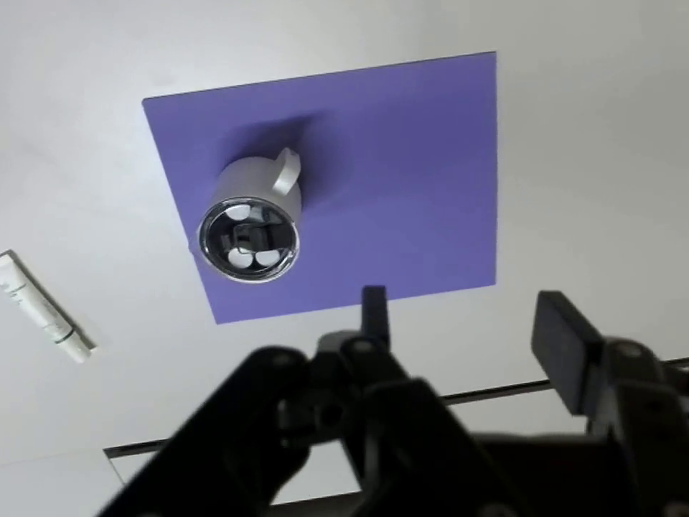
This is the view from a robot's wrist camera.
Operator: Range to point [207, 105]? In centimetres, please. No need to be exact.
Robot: 49
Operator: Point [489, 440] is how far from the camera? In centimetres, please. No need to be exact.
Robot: 10
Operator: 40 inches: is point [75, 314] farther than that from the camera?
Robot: no
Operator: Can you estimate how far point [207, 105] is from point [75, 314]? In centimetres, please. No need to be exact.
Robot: 29
